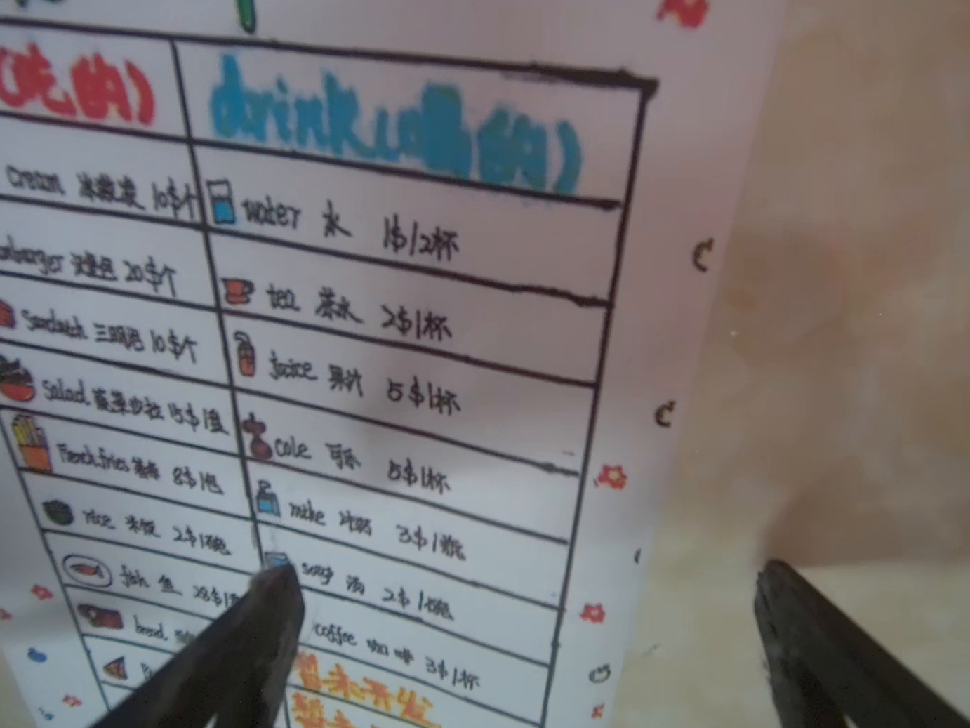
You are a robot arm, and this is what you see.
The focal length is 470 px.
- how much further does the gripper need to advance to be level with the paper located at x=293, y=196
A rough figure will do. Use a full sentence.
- Counting only the direction the gripper points, the paper located at x=293, y=196 is ahead of the jaw tips by 3 centimetres.
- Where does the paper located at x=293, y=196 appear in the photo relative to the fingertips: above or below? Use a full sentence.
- In the photo, the paper located at x=293, y=196 is above the fingertips.
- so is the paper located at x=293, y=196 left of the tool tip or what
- yes
